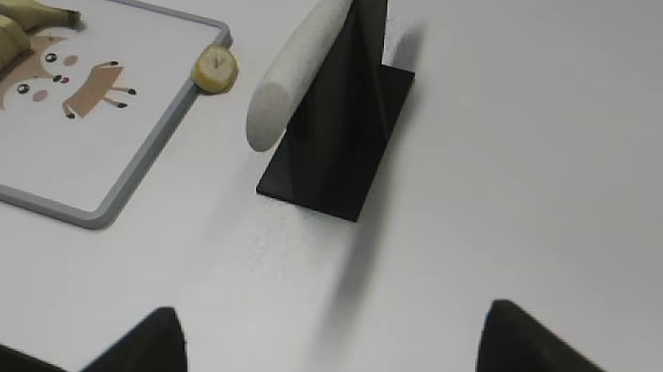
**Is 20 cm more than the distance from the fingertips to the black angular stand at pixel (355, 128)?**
No

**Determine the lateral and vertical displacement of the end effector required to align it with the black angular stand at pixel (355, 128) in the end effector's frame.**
Right: 2.2 cm / down: 3.4 cm

